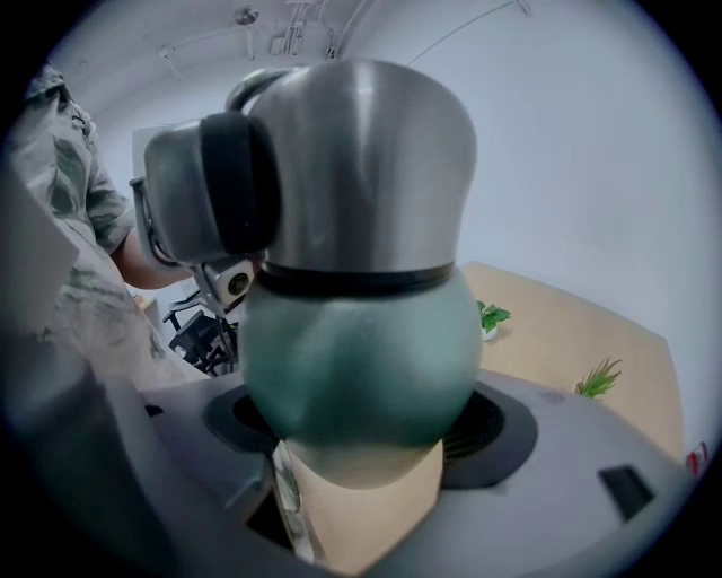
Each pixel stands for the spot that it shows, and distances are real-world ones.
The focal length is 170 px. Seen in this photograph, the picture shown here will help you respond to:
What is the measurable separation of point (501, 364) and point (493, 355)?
30mm

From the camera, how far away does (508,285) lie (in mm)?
591

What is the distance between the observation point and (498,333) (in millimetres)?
388

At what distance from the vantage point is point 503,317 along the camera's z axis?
13.28 inches

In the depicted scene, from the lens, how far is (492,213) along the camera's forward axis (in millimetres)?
726

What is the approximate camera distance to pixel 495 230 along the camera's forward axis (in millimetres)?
739

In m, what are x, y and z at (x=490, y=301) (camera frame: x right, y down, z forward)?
(0.455, 0.060, 0.518)

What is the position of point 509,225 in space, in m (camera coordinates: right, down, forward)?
(0.733, -0.297, 0.663)

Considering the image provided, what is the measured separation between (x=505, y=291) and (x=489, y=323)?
1.106ft

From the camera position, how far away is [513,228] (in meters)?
0.647

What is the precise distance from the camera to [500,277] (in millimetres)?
662

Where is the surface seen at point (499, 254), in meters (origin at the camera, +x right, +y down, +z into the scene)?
(0.734, -0.162, 0.757)

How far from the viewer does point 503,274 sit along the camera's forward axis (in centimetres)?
67.7

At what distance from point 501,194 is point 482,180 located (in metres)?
0.135

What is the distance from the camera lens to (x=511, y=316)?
0.430 meters

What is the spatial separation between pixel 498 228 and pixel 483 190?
8.64 inches
